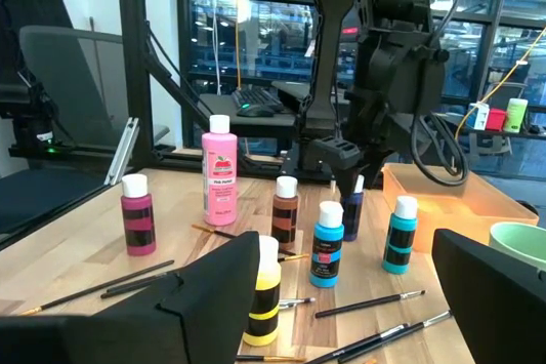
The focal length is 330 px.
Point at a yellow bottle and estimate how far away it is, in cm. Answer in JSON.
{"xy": [260, 332], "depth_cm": 29.7}
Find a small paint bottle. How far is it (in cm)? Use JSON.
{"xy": [329, 229], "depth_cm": 36.6}
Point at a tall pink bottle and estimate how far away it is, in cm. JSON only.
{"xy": [217, 139], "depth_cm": 46.6}
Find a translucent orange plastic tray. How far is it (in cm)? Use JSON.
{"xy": [476, 201], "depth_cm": 63.5}
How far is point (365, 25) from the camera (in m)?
0.359
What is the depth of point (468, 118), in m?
2.204
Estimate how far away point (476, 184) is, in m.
0.645
